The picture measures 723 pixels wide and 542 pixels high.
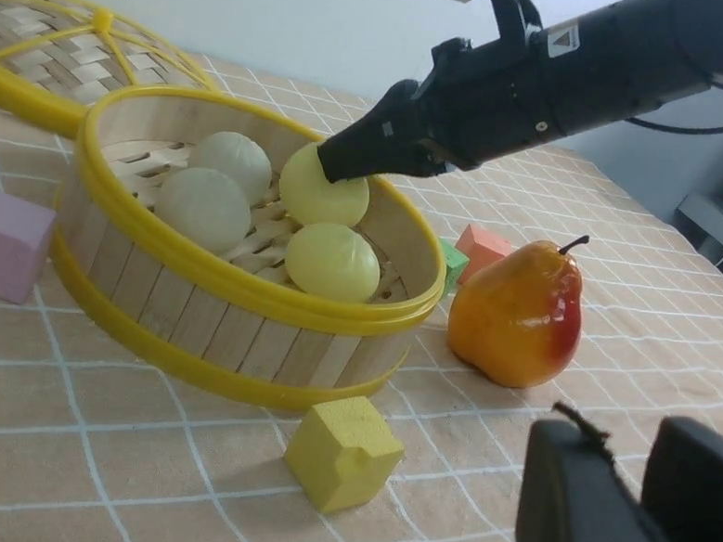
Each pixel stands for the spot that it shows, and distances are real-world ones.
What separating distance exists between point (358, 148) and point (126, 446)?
223 mm

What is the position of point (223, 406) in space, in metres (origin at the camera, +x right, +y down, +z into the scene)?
(-0.067, 0.065, 0.400)

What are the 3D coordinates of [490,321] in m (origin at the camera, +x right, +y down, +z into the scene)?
(0.078, 0.031, 0.516)

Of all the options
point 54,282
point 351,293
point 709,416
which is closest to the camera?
point 54,282

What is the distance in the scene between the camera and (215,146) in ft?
1.616

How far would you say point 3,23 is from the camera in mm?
576

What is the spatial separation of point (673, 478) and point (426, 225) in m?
0.423

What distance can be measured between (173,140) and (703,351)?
52.2 cm

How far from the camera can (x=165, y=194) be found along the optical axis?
435 mm

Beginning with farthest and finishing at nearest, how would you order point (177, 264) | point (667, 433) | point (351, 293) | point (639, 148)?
point (639, 148) → point (351, 293) → point (177, 264) → point (667, 433)

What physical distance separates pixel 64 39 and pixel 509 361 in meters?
0.378

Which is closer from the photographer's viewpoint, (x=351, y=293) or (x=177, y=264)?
(x=177, y=264)

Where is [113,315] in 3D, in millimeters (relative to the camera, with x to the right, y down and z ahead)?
(-120, 21, 398)

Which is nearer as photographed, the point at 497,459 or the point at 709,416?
the point at 497,459

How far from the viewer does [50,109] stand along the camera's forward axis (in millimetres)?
529

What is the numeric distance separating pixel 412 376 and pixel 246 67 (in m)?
0.448

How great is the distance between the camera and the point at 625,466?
1.741 ft

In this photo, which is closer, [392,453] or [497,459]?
[392,453]

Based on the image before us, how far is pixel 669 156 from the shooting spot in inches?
52.47

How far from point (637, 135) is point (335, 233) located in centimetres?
90.7

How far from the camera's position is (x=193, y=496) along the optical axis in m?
0.343

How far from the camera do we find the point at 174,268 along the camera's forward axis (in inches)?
14.90

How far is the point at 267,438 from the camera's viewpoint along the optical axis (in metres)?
0.398
